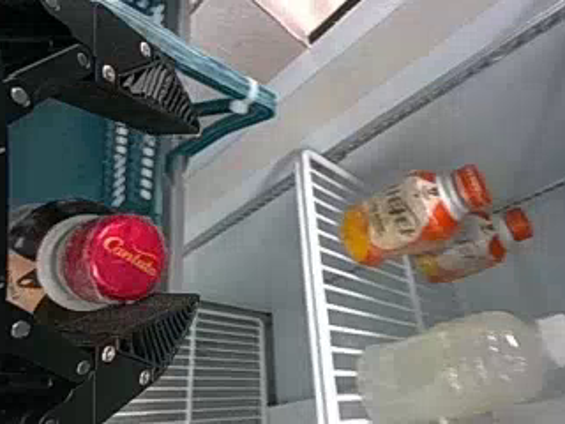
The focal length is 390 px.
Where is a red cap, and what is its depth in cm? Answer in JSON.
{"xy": [467, 175], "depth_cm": 31.9}
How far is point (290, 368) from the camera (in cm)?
80.0
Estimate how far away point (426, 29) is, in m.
0.299
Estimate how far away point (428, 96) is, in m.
0.360
